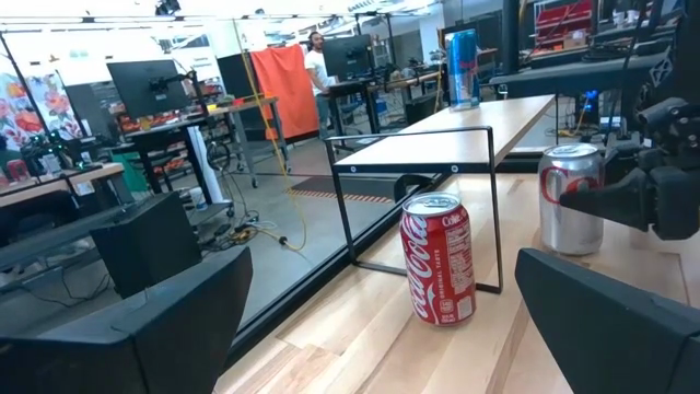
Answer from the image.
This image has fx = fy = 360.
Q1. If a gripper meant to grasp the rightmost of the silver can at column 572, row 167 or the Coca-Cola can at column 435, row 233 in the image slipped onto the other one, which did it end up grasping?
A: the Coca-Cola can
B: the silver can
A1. A: the Coca-Cola can

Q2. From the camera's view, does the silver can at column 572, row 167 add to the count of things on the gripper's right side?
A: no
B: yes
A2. B: yes

